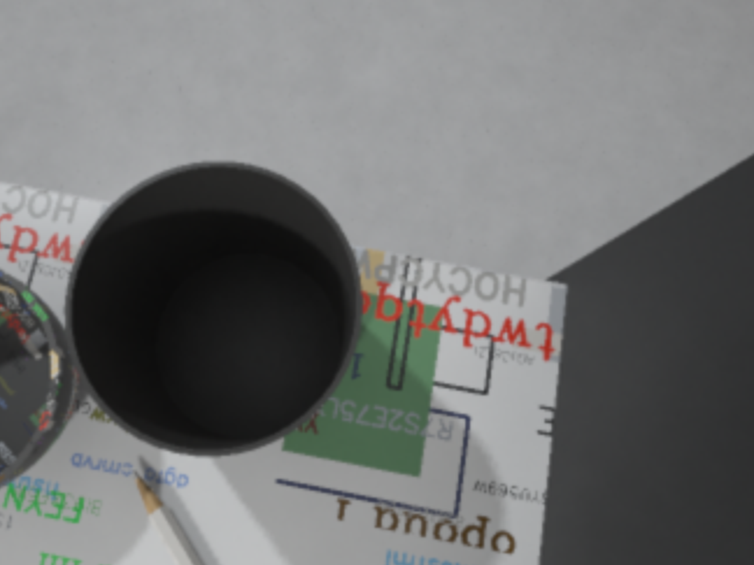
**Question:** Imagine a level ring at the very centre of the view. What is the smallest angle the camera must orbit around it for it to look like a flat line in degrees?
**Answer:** 78

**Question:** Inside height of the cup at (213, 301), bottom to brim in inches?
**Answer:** 5.2

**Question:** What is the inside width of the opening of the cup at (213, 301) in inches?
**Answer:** 3.8

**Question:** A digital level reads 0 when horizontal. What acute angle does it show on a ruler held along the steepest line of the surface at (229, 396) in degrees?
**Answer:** 0

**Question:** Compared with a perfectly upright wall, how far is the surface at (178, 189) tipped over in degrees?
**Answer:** 0

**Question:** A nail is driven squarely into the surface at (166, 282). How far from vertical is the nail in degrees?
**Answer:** 89

